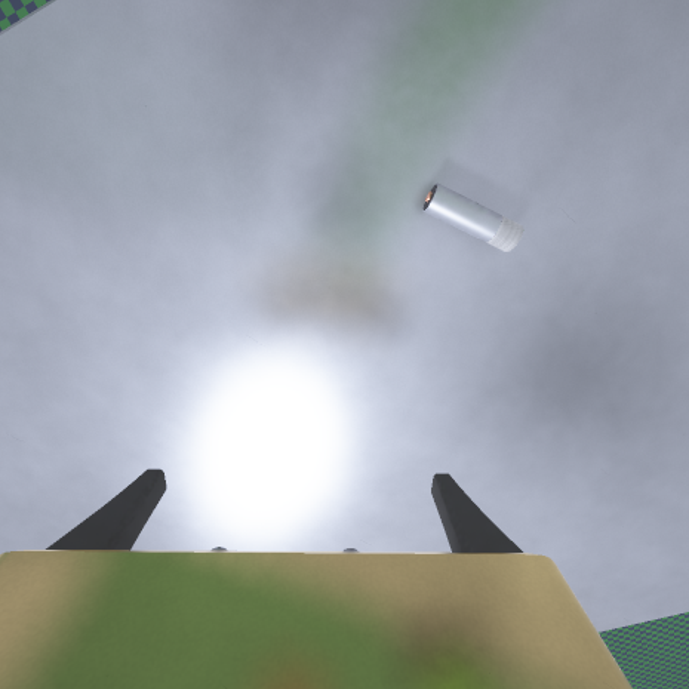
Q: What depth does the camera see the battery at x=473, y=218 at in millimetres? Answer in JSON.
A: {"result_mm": 190}
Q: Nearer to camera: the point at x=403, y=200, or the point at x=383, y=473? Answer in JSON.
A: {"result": "point at x=403, y=200"}
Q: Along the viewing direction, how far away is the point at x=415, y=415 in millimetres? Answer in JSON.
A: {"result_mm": 246}
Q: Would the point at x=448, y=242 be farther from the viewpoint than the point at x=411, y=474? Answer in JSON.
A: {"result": false}
